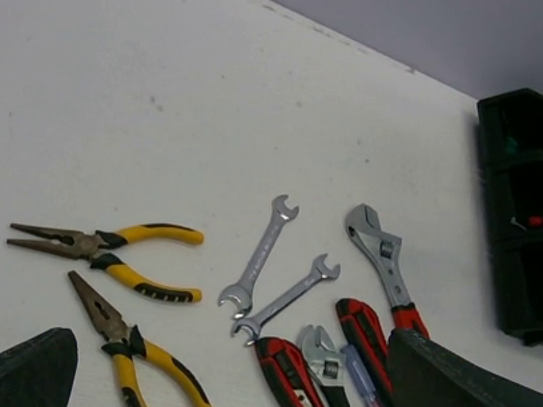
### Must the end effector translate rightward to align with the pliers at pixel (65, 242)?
No.

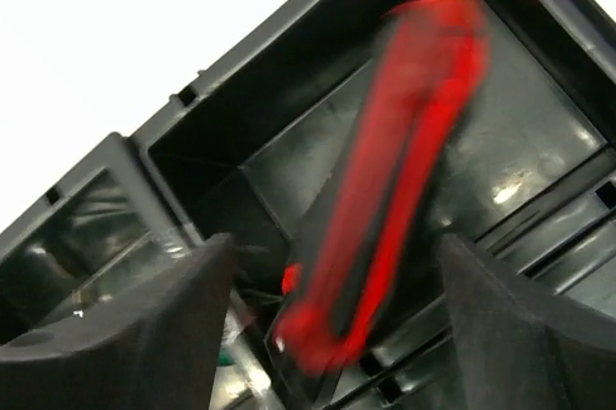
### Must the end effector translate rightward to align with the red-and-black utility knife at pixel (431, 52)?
Yes.

